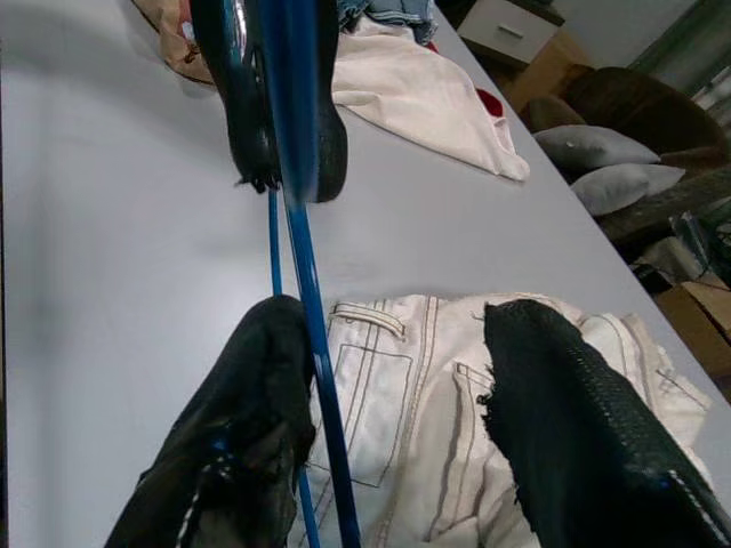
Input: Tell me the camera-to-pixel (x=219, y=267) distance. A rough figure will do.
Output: 31 cm
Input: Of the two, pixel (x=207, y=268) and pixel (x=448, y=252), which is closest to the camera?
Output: Pixel (x=207, y=268)
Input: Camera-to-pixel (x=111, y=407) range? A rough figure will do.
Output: 24 cm
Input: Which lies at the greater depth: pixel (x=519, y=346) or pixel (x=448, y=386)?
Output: Pixel (x=448, y=386)
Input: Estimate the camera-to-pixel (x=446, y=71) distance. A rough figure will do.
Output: 66 cm
